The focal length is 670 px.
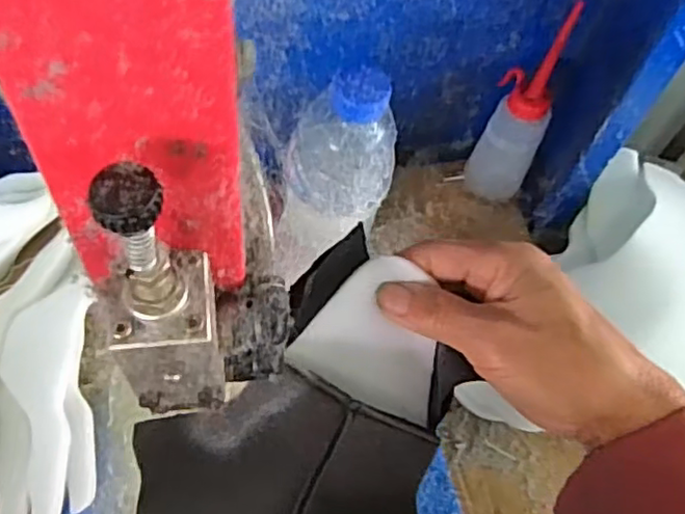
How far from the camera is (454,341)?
0.323 m

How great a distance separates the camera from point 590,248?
23.32 inches

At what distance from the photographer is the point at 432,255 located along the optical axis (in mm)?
344

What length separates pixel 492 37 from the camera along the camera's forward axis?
584 millimetres

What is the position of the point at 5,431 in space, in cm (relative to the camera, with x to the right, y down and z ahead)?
(-25.0, 13.0, 46.3)

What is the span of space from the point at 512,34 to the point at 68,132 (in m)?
0.485

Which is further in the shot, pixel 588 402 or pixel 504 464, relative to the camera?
pixel 504 464

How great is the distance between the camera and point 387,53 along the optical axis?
1.892 ft

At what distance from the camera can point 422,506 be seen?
49.8 cm

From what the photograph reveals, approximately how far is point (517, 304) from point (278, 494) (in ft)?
0.470

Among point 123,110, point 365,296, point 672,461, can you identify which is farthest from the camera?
point 365,296

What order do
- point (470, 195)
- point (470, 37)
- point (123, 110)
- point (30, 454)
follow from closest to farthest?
point (123, 110) → point (30, 454) → point (470, 37) → point (470, 195)

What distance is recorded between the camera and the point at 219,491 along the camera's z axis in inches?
12.31

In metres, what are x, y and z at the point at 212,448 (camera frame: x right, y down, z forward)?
(-0.064, 0.094, 0.318)

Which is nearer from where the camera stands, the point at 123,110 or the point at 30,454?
the point at 123,110

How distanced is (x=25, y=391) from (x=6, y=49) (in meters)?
0.389

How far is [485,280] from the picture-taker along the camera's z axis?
1.091 ft

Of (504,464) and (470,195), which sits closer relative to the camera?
(504,464)

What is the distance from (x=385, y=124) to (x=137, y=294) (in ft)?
1.094

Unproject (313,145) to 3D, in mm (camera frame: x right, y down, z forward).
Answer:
(-23, -82, 507)

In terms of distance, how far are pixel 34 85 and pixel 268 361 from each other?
0.157 m

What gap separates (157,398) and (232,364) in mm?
37

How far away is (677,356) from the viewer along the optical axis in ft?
1.767
